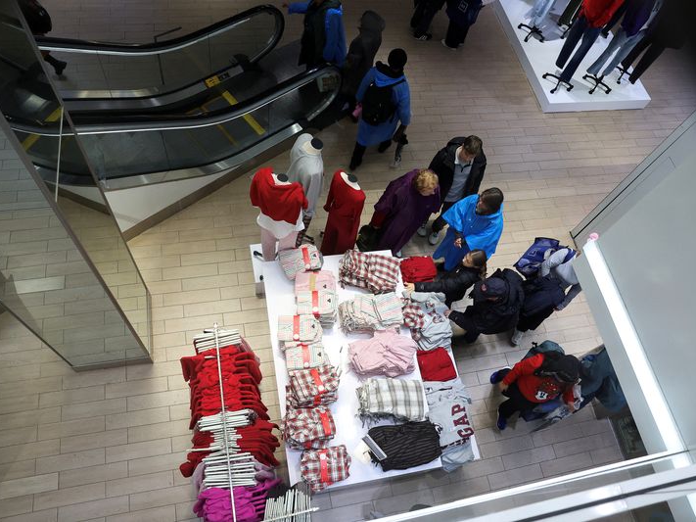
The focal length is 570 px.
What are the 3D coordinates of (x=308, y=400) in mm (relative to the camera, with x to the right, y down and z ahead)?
(-323, 1149, 4727)

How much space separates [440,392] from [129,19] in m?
7.15

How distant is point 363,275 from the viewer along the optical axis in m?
5.49

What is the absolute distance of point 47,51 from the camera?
258 inches

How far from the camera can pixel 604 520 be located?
4.10 metres

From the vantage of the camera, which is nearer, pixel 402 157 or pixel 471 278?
pixel 471 278

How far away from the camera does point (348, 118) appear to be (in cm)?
801

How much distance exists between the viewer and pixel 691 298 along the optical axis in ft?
13.9

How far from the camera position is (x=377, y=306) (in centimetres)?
526

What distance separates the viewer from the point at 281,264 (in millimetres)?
5453

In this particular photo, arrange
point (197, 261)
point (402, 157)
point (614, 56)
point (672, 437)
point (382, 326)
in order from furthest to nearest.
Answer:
point (614, 56) → point (402, 157) → point (197, 261) → point (382, 326) → point (672, 437)

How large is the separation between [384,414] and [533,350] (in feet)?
5.63

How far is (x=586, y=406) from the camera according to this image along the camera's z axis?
641 centimetres

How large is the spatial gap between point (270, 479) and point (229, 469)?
0.35 m

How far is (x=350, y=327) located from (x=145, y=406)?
2266 millimetres

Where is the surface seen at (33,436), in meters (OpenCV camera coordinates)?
(-2.98, 1.66, 5.46)

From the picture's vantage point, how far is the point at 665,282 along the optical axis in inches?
176

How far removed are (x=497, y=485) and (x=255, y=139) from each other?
193 inches

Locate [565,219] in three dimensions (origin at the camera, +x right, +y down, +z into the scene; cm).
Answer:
(297, -56, 777)

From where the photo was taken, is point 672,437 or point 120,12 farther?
point 120,12

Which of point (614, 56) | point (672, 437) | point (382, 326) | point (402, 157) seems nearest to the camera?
point (672, 437)

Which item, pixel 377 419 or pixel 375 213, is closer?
pixel 377 419

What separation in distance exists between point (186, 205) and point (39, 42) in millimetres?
2375
